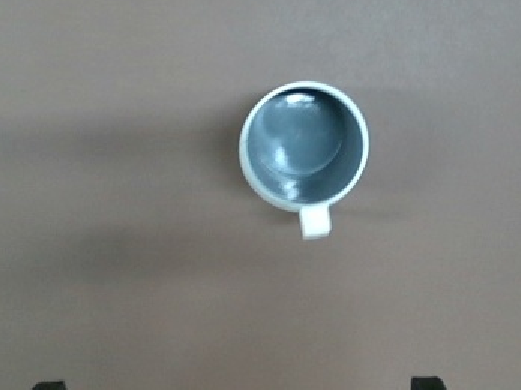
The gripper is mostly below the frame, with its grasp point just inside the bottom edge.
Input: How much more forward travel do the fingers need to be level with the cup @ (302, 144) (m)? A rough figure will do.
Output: 0.30 m
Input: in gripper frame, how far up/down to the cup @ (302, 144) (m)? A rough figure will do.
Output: Up 0.05 m
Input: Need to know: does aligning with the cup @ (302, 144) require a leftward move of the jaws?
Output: No
